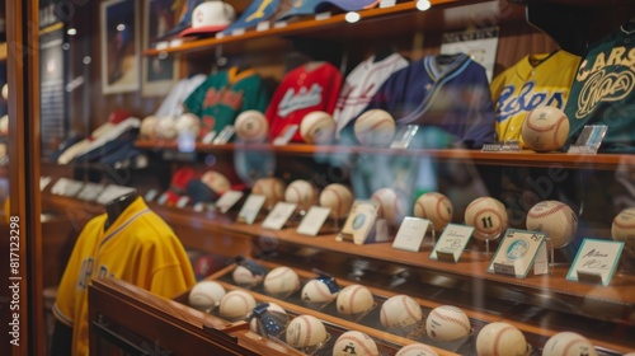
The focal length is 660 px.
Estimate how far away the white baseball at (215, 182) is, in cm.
295.7
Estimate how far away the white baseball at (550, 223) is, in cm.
171.8
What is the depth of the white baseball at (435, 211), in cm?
204.1
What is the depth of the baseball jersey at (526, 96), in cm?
198.4
